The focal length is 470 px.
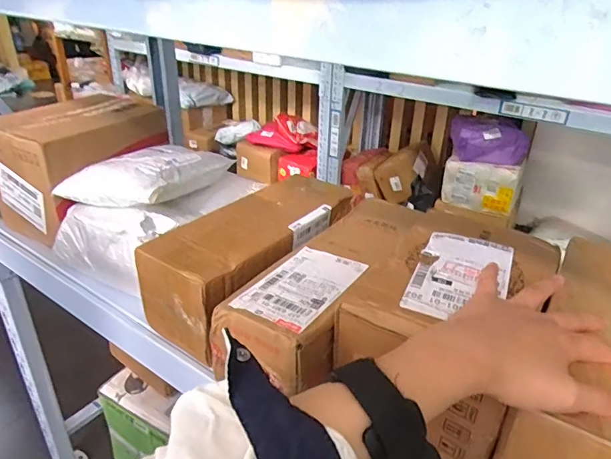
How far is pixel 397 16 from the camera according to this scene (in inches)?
8.60

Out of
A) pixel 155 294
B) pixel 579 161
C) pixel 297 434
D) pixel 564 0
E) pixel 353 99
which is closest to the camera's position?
pixel 564 0

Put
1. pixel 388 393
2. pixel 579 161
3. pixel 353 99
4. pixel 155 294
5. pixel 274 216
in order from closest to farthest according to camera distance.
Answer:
pixel 388 393 < pixel 155 294 < pixel 274 216 < pixel 579 161 < pixel 353 99

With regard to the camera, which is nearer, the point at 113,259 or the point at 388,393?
the point at 388,393

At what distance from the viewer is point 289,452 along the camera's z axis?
0.711 feet

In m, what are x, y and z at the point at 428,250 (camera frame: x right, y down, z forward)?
(0.115, 0.020, 0.441)

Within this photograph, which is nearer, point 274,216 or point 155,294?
point 155,294

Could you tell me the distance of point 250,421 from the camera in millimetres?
220

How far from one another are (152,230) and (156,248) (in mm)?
76

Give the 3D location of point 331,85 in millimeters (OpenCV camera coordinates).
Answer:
(112, -613, 2005)

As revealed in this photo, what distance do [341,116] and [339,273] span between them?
1671mm

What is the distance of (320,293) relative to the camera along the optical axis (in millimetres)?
424

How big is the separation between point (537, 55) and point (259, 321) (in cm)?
27.6

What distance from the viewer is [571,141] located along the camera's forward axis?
1879 millimetres

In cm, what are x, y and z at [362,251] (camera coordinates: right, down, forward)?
(6.0, 2.4, 50.0)

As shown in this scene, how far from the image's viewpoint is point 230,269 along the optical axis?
0.454 meters

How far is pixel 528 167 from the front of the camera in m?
2.018

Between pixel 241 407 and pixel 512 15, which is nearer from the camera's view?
pixel 512 15

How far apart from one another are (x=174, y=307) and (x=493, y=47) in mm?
373

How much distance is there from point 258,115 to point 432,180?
1341mm

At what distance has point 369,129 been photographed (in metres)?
2.390

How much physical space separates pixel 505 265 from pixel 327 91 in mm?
1734

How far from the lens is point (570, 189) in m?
1.951
